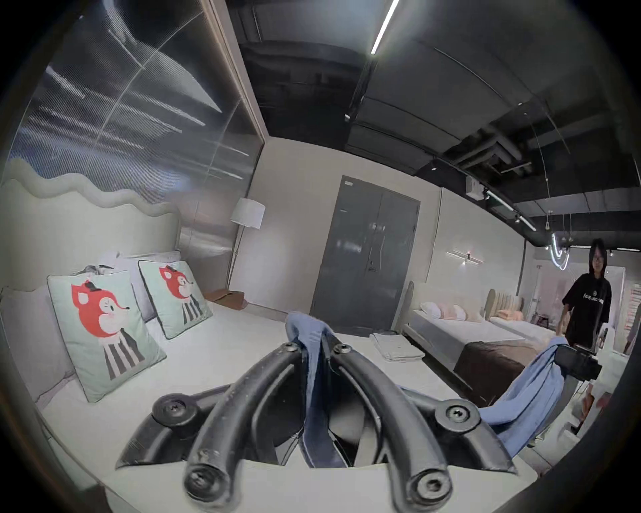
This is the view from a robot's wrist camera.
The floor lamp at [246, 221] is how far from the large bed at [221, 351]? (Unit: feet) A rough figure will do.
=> Around 5 ft.
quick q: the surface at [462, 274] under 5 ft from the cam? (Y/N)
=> N.
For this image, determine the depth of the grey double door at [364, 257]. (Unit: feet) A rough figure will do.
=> Around 10 ft.
